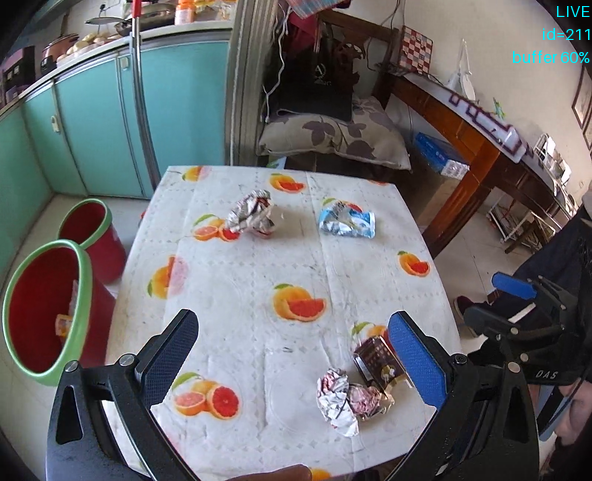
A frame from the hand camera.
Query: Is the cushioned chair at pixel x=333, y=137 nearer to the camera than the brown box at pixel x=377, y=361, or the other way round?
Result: brown box
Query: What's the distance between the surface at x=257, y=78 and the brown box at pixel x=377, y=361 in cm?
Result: 51.7
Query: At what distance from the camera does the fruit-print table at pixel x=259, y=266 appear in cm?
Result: 32.8
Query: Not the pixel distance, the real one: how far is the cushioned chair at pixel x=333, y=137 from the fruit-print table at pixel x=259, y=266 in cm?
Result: 52.0
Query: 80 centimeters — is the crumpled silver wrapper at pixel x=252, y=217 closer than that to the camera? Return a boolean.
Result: True
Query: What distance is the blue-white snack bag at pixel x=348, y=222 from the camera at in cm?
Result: 40.7
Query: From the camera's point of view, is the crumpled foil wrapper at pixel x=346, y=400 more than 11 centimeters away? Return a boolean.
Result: True
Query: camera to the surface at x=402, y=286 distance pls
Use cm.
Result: 35.0
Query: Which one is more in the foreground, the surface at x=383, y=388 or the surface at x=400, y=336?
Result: surface at x=400, y=336
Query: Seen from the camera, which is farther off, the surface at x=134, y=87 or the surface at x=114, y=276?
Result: surface at x=114, y=276
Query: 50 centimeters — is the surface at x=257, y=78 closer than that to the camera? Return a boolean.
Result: True
